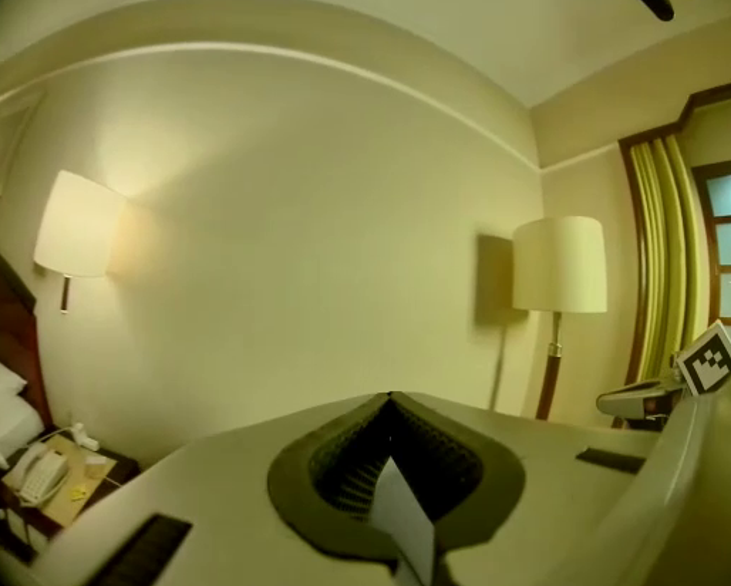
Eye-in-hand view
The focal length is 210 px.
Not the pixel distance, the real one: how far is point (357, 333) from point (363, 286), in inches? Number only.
6.2

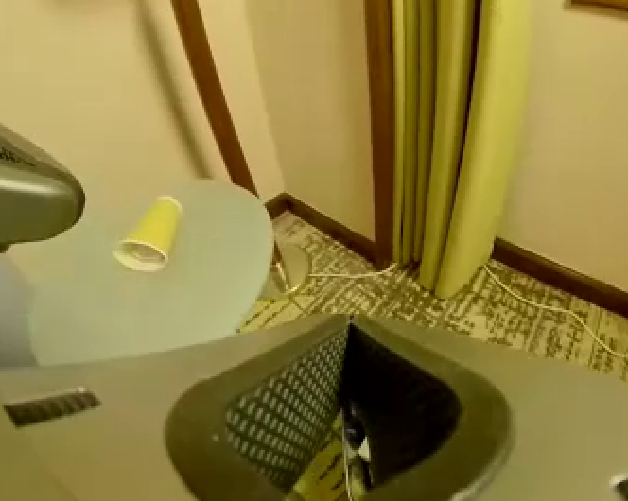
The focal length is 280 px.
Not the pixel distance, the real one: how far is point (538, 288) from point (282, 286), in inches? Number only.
36.8

